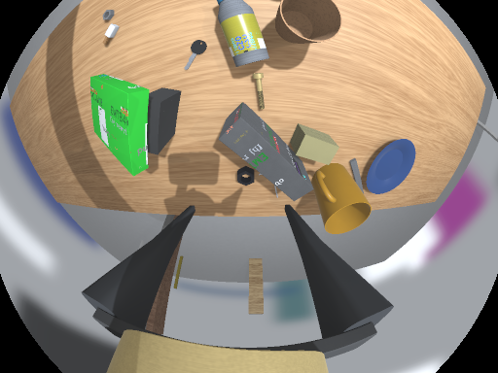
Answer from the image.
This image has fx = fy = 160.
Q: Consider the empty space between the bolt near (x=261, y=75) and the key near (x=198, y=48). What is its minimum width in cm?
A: About 7.8 cm.
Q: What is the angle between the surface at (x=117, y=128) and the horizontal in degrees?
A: About 27°.
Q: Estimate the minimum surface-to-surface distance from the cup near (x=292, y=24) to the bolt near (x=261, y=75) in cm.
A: About 6.1 cm.
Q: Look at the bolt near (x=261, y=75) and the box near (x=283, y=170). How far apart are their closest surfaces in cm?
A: About 1.1 cm.
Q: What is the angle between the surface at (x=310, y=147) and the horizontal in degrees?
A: About 0°.
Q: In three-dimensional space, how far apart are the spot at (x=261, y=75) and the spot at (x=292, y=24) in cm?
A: About 9.5 cm.
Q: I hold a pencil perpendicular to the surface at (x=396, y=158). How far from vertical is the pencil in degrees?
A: About 0°.
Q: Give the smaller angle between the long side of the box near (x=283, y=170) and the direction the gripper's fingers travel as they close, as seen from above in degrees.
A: About 46°.
